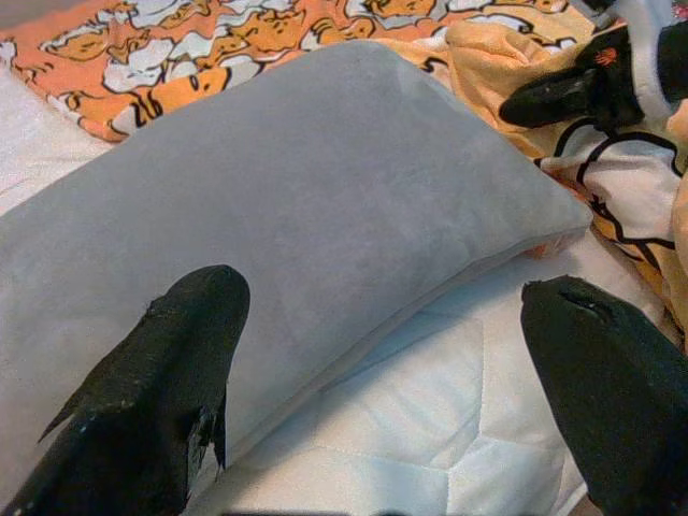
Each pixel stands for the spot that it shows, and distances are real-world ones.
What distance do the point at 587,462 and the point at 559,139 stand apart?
314mm

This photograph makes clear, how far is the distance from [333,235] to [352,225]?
0.012 m

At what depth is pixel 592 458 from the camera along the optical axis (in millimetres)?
76

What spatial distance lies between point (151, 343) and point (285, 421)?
0.237 m

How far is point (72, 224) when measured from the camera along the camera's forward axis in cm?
22.4

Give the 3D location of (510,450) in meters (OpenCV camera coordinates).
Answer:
(0.109, 0.128, 0.294)

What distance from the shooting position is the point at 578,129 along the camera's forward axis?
1.063 ft

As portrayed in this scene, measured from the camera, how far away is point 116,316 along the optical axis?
199 millimetres

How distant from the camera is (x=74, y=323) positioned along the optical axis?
0.197 metres

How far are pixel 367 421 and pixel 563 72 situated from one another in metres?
0.267

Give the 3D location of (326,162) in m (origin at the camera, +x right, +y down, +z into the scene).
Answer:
(-0.013, -0.056, 0.245)

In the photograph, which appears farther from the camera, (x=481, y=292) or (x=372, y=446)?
(x=481, y=292)

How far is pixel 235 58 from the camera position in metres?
0.622

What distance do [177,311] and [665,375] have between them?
77 mm

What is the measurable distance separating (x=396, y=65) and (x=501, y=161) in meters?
0.095

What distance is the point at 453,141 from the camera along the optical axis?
27.1 cm

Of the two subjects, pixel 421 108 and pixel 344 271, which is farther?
pixel 421 108

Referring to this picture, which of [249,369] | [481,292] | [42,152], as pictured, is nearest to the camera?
[249,369]

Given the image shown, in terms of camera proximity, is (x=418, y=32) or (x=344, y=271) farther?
(x=418, y=32)

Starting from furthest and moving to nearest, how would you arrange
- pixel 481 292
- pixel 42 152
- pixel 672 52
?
pixel 42 152 → pixel 481 292 → pixel 672 52

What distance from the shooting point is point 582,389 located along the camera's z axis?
78mm

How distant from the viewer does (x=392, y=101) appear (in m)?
0.273

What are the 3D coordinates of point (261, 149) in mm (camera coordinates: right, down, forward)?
(-49, -63, 246)
